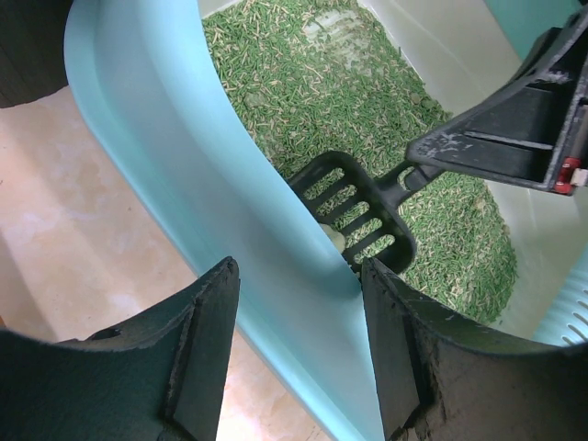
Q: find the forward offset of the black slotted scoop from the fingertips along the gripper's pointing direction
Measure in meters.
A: 0.087
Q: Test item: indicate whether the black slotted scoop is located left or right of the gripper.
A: right
